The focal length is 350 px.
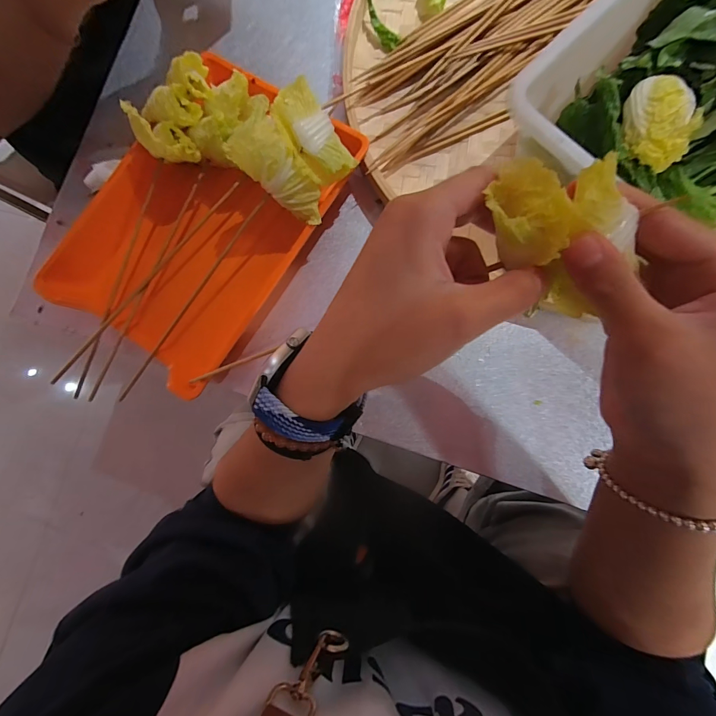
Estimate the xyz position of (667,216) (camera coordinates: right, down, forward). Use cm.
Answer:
(12.9, -5.9, 14.6)

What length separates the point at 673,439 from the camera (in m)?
0.147

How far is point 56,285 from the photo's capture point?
0.346m

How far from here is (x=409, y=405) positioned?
32.6 cm

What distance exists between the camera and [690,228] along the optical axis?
14.4 centimetres

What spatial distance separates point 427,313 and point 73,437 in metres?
1.228

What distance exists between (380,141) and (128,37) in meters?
0.340

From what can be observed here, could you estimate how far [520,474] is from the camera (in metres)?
0.311

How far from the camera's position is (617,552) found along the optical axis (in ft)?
0.722

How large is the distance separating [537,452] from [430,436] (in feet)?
0.309

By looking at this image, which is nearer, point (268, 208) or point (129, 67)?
point (268, 208)

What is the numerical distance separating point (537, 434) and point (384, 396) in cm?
14.0

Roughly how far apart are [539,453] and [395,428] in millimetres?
129

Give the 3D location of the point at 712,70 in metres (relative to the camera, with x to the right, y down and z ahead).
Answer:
(0.263, -0.213, 0.260)

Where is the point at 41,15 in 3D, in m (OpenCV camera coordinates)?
(-0.270, -0.292, 0.300)

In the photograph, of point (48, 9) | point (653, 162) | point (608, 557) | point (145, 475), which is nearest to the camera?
point (608, 557)

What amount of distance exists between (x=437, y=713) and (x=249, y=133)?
412 mm

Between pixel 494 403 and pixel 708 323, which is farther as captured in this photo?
pixel 494 403

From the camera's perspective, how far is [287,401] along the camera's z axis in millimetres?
176

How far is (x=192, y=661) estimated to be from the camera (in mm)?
178

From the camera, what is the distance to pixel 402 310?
146 mm

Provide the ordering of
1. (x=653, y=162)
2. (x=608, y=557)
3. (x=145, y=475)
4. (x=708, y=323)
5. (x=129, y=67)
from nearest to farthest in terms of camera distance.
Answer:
(x=708, y=323) < (x=608, y=557) < (x=653, y=162) < (x=129, y=67) < (x=145, y=475)

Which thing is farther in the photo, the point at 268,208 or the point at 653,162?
the point at 268,208
